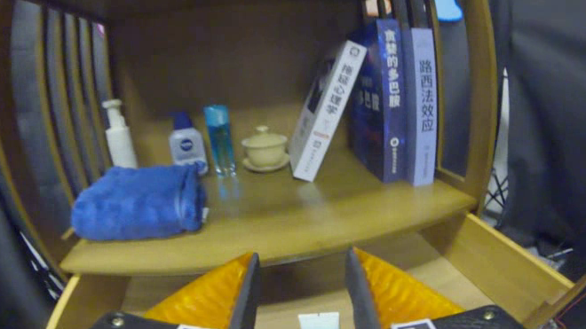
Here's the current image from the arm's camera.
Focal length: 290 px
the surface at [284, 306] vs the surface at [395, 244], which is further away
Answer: The surface at [395, 244]
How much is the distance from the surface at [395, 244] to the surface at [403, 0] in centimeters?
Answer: 45.0 cm
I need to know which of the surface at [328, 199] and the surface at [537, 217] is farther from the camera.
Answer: The surface at [537, 217]
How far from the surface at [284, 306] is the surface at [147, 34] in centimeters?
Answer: 58.3 cm
